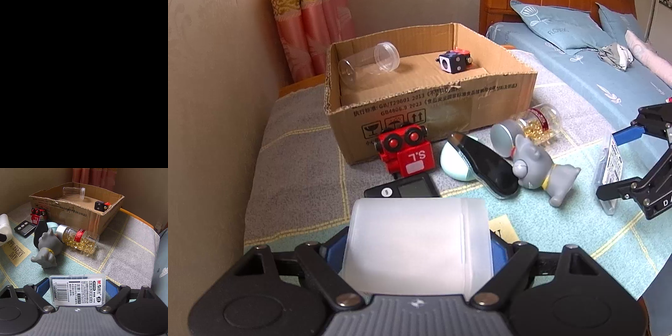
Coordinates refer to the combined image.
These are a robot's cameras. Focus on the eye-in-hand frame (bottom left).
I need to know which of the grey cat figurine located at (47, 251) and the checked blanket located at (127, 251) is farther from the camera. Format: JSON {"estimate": "checked blanket"}
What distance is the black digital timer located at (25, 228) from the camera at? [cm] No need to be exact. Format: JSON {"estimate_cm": 25}
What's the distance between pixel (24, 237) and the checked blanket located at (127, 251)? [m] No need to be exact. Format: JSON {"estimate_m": 0.29}
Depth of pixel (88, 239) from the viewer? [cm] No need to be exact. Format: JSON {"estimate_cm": 20}
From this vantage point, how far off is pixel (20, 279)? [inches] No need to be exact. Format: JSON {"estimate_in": 7}
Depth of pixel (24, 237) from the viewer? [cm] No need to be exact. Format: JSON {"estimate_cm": 24}
